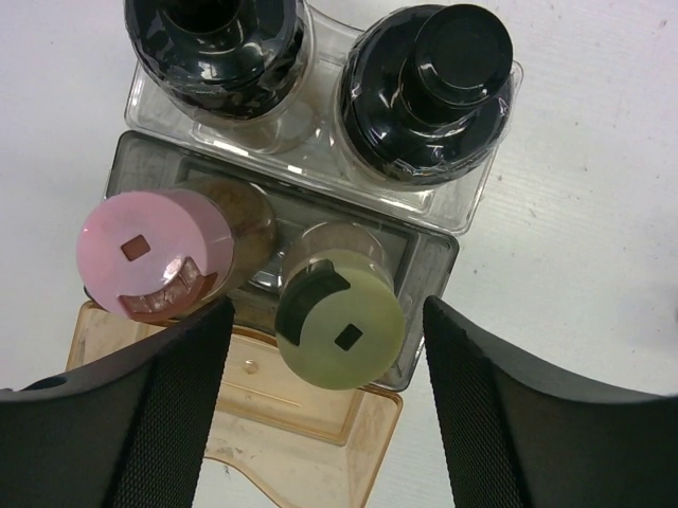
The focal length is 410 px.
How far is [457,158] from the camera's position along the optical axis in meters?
0.135

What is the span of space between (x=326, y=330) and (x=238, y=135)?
0.301 feet

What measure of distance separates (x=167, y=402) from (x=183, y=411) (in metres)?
0.011

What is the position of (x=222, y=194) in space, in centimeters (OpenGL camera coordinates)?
(-5.2, 2.7, -17.4)

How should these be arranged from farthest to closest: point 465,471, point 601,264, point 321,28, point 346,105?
point 601,264 > point 321,28 > point 346,105 > point 465,471

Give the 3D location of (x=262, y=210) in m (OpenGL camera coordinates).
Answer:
(-0.041, 0.023, -0.203)

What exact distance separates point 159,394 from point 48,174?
218mm

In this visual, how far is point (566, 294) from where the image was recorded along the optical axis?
261mm

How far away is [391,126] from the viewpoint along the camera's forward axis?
129 mm

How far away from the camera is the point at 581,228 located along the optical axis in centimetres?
25.5

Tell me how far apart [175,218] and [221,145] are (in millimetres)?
60

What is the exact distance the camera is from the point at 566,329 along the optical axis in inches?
10.41

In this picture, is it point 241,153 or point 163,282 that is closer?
point 163,282

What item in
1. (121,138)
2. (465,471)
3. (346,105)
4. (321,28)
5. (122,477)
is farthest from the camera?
(321,28)

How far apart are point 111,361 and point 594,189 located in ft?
0.878

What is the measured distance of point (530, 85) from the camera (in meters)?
0.241

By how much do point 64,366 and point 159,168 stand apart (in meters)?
0.169

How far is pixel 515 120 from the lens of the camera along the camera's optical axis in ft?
0.802

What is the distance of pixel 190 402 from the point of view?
114 mm

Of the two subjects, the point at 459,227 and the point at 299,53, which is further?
the point at 459,227

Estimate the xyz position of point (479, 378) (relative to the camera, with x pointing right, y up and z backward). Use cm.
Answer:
(3.1, -2.8, -9.7)

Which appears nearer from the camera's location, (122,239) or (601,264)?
(122,239)

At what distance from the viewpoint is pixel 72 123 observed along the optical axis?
241 millimetres
